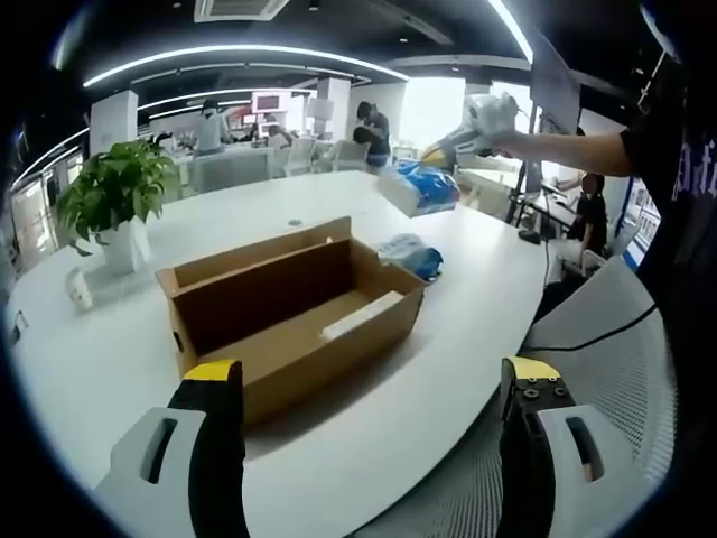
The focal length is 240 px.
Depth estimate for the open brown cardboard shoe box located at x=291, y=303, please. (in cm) 34.7
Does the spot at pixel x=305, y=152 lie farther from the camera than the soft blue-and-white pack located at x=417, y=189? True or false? True.
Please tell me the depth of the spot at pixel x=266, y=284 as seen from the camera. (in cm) 30.5
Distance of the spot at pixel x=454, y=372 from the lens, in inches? 11.0
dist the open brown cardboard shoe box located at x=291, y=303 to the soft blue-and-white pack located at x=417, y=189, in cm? 25.8
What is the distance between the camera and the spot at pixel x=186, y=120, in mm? 3858
